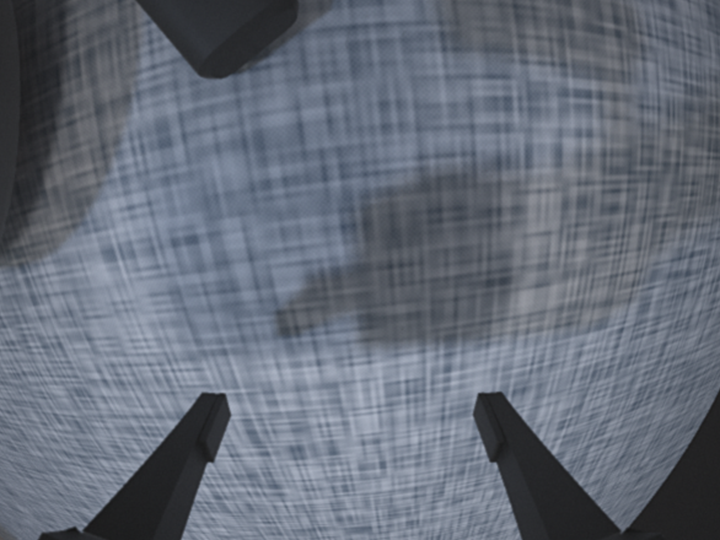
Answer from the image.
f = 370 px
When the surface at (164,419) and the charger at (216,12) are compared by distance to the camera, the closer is the charger at (216,12).
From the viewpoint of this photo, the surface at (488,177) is 4.6 inches away.
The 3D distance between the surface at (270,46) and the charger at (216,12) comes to 1.1 inches.
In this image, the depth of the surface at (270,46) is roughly 3.7 inches.
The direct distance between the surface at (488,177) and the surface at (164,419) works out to 6.9 inches.
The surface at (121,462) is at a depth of 6.6 inches.
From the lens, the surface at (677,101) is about 4.2 inches away.
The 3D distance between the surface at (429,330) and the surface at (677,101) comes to 5.8 inches.
